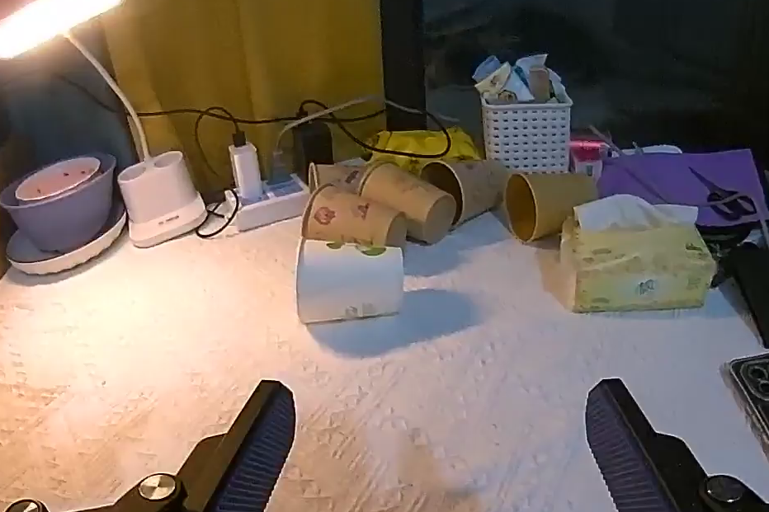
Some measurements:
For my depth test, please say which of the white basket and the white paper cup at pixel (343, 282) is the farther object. white basket
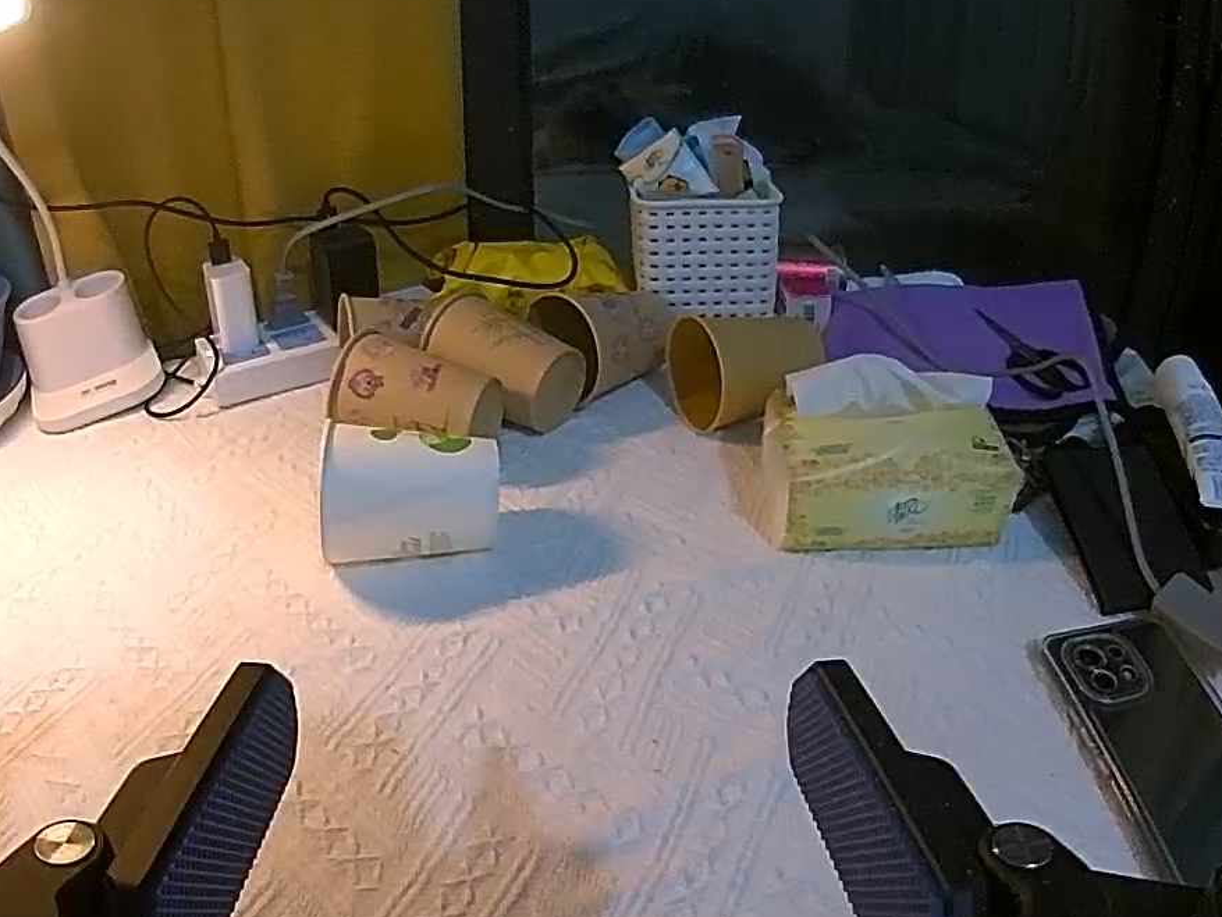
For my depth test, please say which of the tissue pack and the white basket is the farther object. white basket
